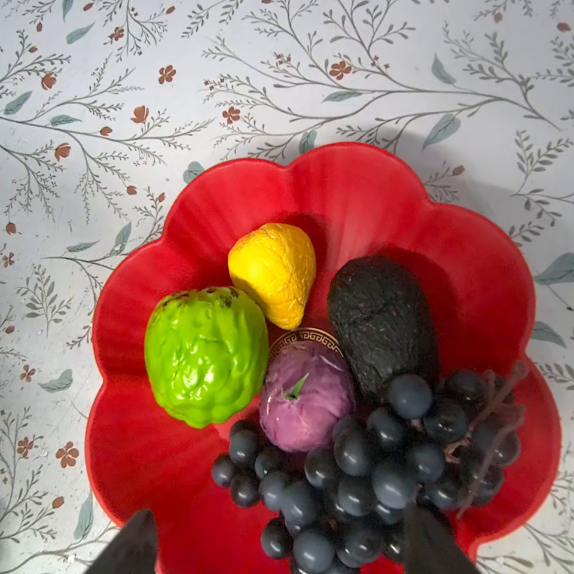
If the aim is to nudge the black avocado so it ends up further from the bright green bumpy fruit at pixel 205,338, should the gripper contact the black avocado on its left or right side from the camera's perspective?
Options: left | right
left
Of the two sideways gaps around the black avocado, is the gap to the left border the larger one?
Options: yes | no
yes
